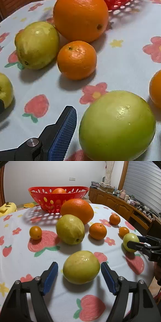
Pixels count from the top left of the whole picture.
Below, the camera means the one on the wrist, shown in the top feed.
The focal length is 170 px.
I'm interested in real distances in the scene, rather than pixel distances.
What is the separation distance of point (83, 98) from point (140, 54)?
89 millimetres

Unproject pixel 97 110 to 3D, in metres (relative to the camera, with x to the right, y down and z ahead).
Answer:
(0.010, 0.019, 0.108)

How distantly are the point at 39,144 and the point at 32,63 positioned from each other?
0.493 ft

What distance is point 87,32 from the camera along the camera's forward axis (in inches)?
8.45

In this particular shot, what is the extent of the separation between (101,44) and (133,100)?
149mm

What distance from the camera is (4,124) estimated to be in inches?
7.58

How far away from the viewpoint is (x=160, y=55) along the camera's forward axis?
0.609 feet

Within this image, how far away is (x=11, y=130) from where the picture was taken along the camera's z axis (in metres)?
0.182

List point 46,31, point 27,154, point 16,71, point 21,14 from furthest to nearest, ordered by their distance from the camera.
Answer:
1. point 21,14
2. point 16,71
3. point 46,31
4. point 27,154

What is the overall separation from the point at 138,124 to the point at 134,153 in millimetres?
20

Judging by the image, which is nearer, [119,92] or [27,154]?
[27,154]

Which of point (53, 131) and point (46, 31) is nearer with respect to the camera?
point (53, 131)

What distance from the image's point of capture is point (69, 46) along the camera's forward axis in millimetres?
187

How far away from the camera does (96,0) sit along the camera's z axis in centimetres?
20.6

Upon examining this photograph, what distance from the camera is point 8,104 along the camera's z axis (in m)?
0.199

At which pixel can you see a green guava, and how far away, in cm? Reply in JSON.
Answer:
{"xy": [117, 128], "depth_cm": 9.6}

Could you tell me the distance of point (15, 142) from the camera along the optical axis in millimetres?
170

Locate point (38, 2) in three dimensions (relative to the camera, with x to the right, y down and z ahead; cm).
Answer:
(-15.3, -25.5, 52.3)
